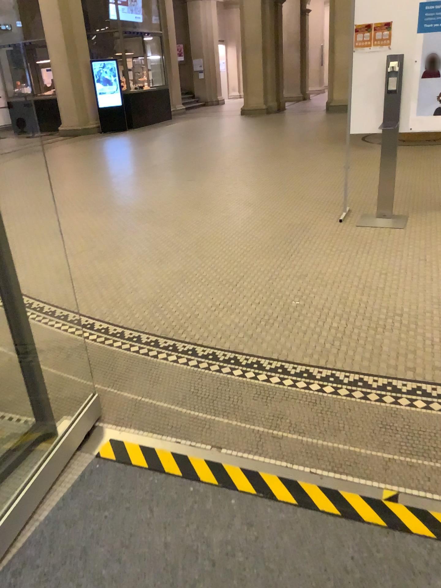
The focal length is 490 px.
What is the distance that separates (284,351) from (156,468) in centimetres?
95

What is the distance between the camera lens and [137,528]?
1577 mm

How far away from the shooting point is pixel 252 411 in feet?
6.80

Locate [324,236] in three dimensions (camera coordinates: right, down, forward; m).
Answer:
(0.88, -0.43, 4.09)

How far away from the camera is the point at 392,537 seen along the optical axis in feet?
4.82

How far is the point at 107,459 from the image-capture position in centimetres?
187

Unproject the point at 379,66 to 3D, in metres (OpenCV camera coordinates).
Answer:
(1.31, -1.82, 4.00)

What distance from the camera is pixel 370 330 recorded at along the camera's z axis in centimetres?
262

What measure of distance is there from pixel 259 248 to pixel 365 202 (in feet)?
5.02

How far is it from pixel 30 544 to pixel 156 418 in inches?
26.7

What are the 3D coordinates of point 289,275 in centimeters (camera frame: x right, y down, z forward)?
(48, -8, 337)

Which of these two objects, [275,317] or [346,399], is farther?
[275,317]

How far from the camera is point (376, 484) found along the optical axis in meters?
1.67

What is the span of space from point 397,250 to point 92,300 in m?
2.26

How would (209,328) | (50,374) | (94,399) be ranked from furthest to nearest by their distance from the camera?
(209,328)
(50,374)
(94,399)

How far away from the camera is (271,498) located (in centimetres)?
167

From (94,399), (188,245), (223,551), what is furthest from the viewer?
(188,245)

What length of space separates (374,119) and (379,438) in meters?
3.12

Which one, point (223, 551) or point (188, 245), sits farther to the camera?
point (188, 245)

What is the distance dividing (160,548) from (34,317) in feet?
6.53

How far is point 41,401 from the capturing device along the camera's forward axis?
204 centimetres

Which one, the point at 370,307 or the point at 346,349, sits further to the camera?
the point at 370,307

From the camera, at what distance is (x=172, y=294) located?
3230 millimetres
